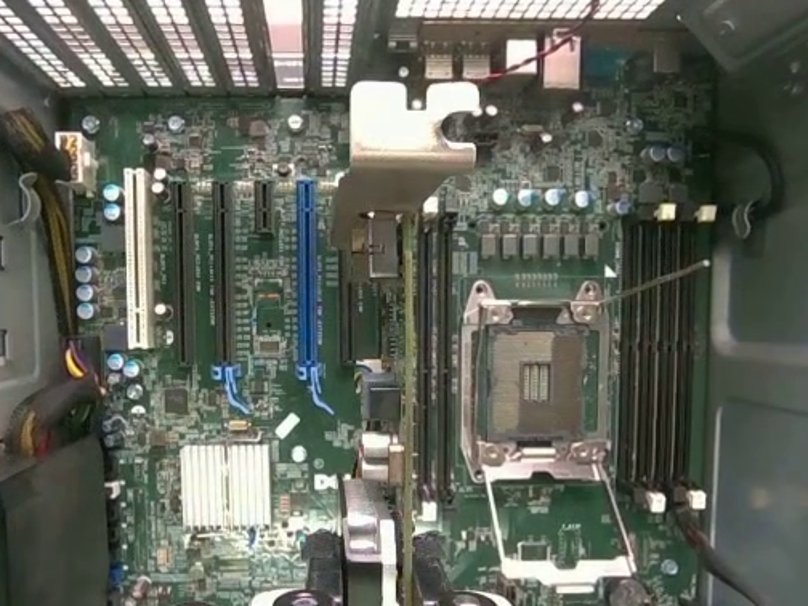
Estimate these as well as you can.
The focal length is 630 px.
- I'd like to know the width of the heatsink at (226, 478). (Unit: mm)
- Around 44 millimetres across.
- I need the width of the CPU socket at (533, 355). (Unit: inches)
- 3.0 inches or so.
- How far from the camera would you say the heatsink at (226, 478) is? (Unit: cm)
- Its depth is about 31.7 centimetres.
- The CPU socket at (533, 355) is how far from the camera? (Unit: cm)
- Depth: 32.0 centimetres.
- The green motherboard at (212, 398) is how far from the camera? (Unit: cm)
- 31.8 centimetres from the camera.
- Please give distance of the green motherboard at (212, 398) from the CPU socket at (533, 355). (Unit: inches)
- Straight line: 6.4 inches.
